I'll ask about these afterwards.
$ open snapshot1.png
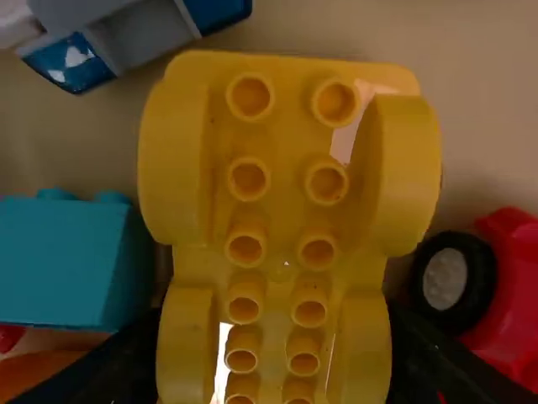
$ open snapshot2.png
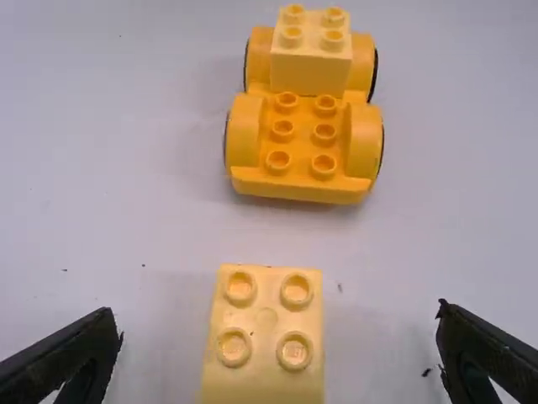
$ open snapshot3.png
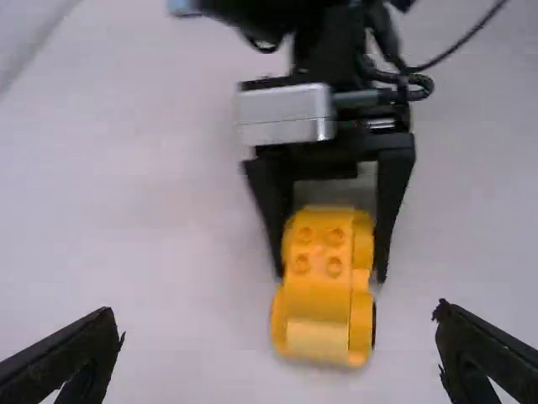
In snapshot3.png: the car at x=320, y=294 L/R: Right.
